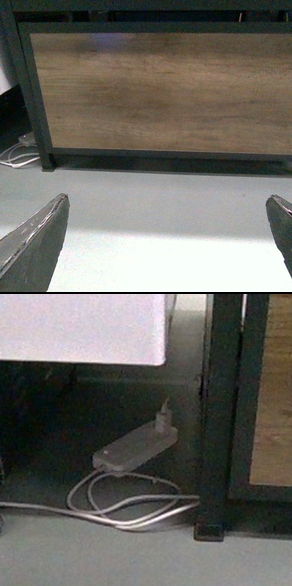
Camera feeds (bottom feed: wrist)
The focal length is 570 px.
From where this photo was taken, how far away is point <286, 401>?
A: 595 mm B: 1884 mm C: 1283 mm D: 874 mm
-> D: 874 mm
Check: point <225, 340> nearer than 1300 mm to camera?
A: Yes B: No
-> A: Yes
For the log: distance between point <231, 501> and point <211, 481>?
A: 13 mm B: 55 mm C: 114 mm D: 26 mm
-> B: 55 mm
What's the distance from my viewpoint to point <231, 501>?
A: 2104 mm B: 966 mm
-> B: 966 mm
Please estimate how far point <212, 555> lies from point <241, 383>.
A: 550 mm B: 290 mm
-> B: 290 mm
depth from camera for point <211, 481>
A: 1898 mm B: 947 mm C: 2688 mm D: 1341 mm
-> B: 947 mm
